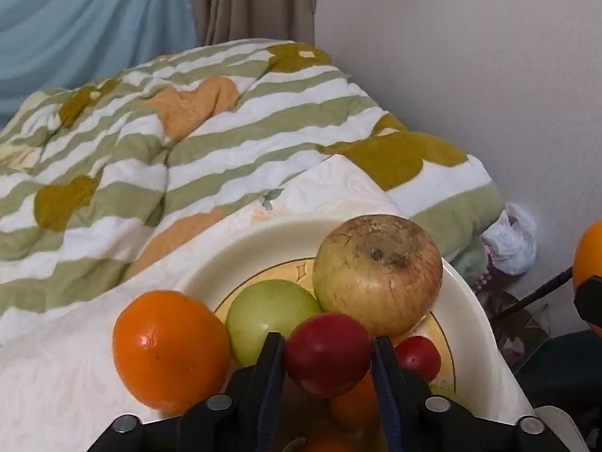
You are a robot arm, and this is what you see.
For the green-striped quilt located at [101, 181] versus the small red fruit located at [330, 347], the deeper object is the green-striped quilt.
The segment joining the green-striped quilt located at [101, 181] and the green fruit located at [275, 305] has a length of 479 mm.
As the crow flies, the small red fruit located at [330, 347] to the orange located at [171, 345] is 67 mm.
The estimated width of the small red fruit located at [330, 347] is 30 mm.
